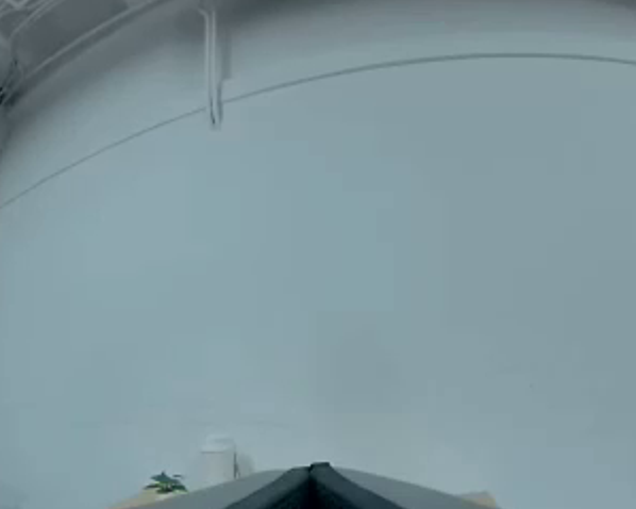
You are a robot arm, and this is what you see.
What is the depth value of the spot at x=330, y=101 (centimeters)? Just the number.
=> 112.1
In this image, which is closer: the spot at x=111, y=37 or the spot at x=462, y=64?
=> spot at x=462, y=64
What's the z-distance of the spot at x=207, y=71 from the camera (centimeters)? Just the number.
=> 126.5
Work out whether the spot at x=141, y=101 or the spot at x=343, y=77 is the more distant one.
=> spot at x=141, y=101
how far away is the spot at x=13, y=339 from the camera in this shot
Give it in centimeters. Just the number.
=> 108.7
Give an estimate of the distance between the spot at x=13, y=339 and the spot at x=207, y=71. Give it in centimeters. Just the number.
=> 145.6
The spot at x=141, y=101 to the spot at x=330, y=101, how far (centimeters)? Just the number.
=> 91.9
